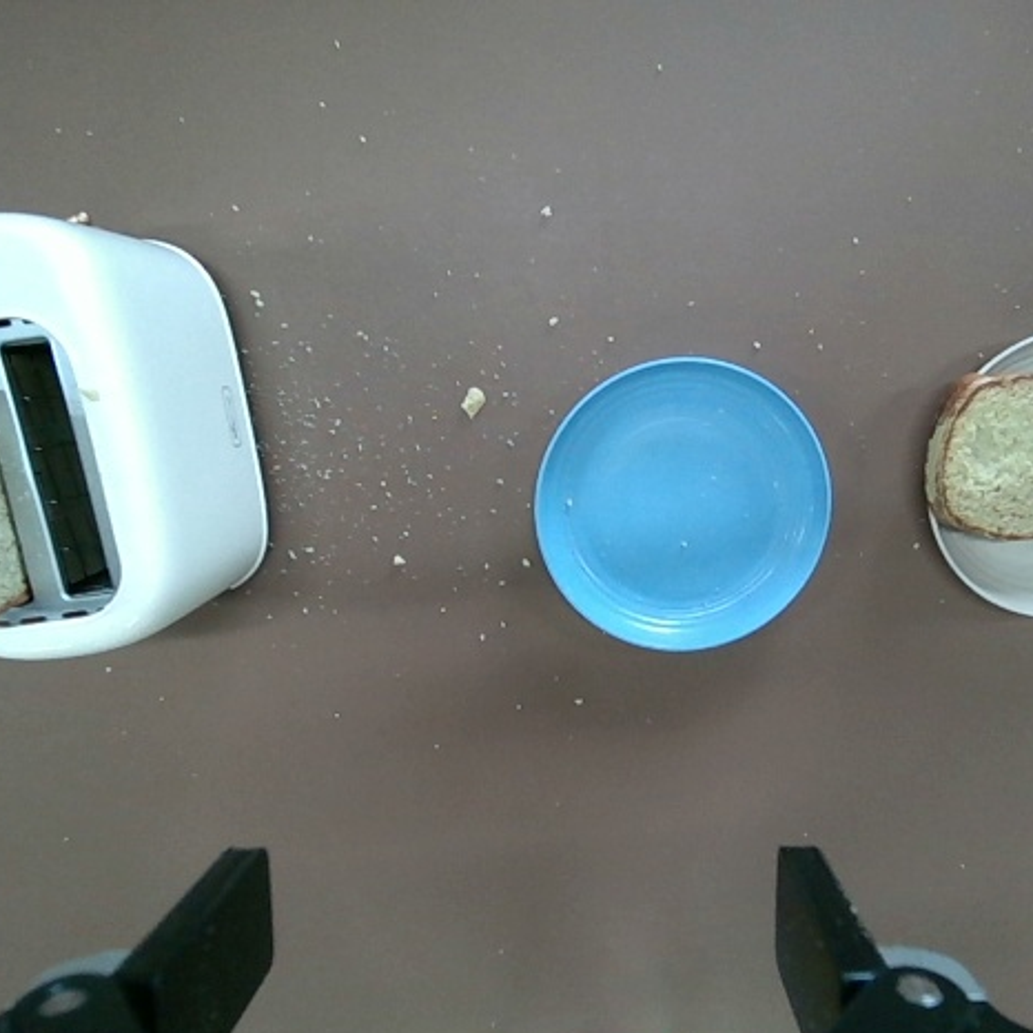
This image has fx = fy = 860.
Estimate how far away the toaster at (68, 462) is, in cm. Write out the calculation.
True size ~ 21.6 cm
Edges: (15, 213), (108, 649)
Size in pixels = sqrt((108 - 15)**2 + (649 - 213)**2) = 446 px
Distance from the camera = focal length * true size / size in pixels = 860 * 21.6 / 446 = 41.7 cm
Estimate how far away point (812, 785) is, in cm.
64.1
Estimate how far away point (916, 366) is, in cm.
57.9
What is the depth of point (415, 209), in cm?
55.2
